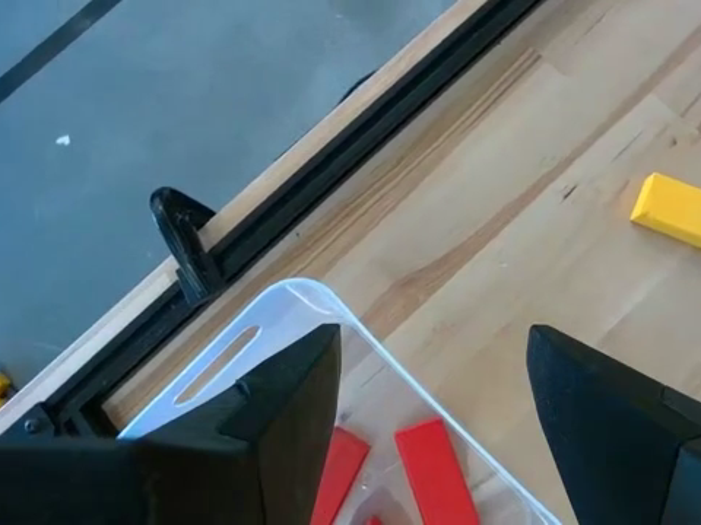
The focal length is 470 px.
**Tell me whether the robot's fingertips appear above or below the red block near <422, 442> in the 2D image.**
above

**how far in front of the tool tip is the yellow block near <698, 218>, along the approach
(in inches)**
approx. 6.8 inches

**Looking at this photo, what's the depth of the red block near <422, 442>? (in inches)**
approx. 10.4 inches

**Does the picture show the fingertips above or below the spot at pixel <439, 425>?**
above

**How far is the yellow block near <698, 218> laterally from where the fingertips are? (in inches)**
6.5 inches right

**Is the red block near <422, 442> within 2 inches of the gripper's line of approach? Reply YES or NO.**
NO

